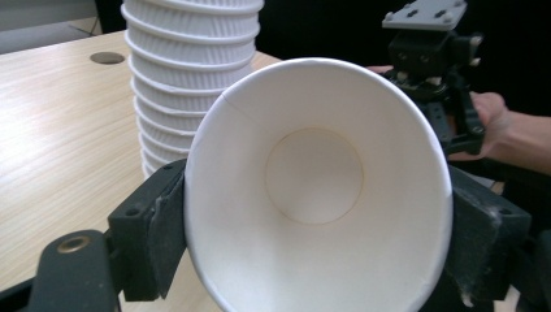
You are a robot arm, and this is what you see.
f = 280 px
d(point x=385, y=129, the cup seen at x=319, y=189) = 4.1 cm.
the cup seen at x=319, y=189 z-depth = 11.8 cm.
point x=316, y=277 depth value = 9.2 cm.
